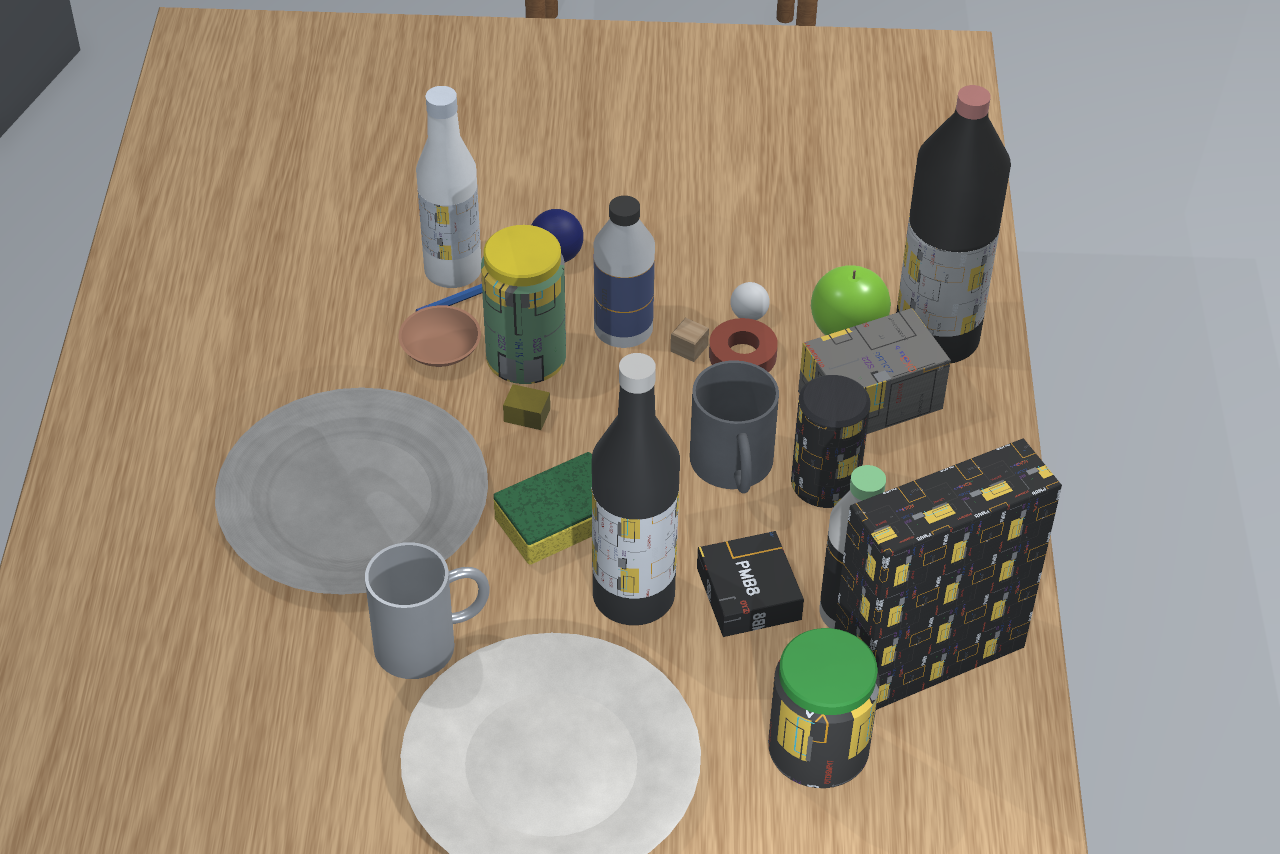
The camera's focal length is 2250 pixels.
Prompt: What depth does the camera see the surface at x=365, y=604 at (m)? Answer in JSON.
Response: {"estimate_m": 2.05}

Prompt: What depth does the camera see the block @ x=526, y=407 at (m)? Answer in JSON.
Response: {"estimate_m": 2.18}

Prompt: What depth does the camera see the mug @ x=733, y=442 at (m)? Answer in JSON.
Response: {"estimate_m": 2.10}

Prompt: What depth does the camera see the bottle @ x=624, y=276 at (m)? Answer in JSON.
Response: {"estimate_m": 2.20}

